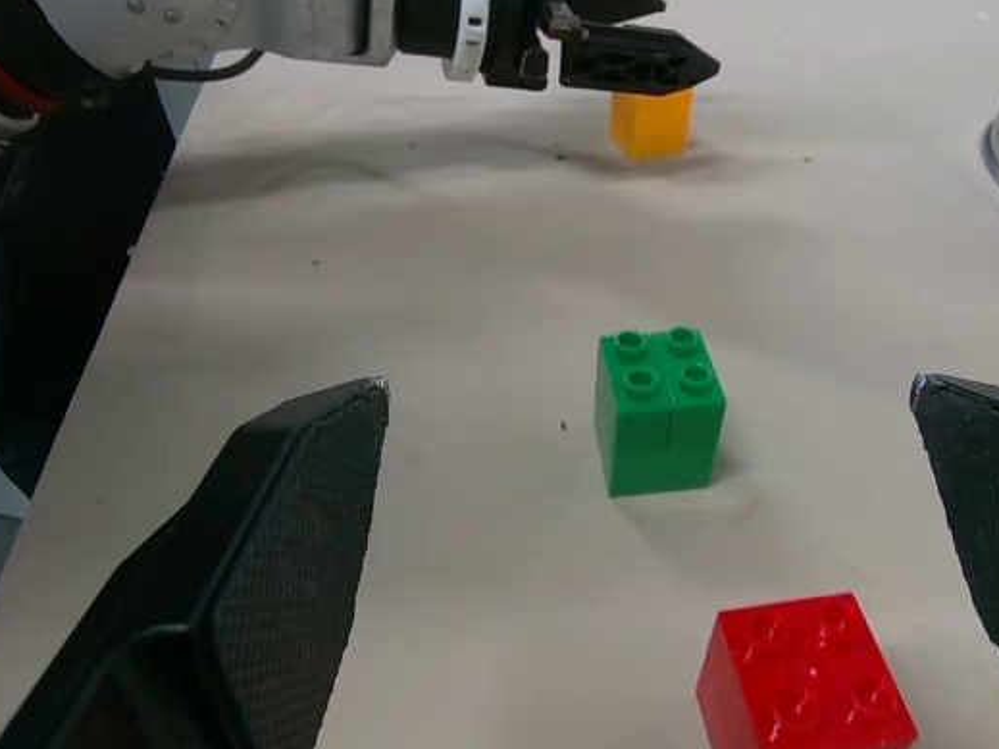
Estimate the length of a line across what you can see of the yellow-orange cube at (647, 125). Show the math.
Actual span ≈ 3.9 cm
Endpoints: (610, 128), (689, 122)
Apparent span = √((689 − 610)² + (128 − 122)²) = 79 px
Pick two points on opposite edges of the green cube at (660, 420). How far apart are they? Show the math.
Actual span ≈ 4.5 cm
Endpoints: (654, 333), (665, 489)
Apparent span = √((665 − 654)² + (489 − 333)²) = 156 px
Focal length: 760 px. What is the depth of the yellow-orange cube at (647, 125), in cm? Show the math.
Distance = focal length × actual span ÷ apparent span = 760 × 3.9 ÷ 79 = 37.5 cm
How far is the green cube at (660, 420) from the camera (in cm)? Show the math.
Distance = focal length × actual span ÷ apparent span = 760 × 4.5 ÷ 156 = 21.9 cm
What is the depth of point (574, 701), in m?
0.173
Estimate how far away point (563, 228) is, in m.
0.322
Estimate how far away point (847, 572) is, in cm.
20.1
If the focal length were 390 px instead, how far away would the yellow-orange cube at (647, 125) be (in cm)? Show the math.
Distance = focal length × actual span ÷ apparent span = 390 × 3.9 ÷ 79 = 19.3 cm
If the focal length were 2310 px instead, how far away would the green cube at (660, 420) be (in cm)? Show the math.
Distance = focal length × actual span ÷ apparent span = 2310 × 4.5 ÷ 156 = 66.6 cm
